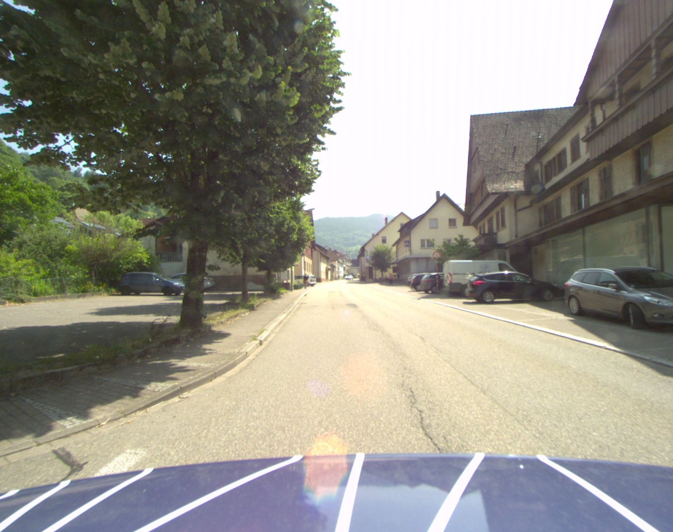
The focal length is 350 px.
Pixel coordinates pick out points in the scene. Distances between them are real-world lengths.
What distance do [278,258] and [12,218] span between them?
27.8m

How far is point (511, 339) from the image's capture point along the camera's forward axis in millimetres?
8297

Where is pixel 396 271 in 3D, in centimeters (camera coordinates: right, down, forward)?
(1215, 111, 6832)

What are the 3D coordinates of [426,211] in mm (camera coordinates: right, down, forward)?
(12384, -7242, 46869)

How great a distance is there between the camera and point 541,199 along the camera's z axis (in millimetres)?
22277

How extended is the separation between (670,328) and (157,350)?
1078 cm

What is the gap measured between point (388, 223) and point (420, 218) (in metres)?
21.4

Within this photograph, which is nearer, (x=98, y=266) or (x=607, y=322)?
(x=607, y=322)

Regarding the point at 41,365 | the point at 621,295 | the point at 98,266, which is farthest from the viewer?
the point at 98,266

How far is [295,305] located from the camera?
736 inches

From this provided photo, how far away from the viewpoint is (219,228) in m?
7.86

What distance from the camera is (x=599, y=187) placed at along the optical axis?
15.5 meters

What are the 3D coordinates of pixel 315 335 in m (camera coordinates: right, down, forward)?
(-0.53, 1.95, 9.91)

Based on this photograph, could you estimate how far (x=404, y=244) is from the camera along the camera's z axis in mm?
54977

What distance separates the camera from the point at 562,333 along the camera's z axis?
27.7 feet

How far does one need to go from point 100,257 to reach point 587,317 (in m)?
25.4

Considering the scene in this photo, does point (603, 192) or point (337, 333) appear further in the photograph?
point (603, 192)

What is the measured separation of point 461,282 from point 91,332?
58.0 feet

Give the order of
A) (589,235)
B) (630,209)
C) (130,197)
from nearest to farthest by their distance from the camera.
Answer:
(130,197) → (630,209) → (589,235)

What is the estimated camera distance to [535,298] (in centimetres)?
1559

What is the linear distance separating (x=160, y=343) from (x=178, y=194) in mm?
3157

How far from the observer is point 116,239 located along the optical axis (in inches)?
884

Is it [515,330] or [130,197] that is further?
[515,330]
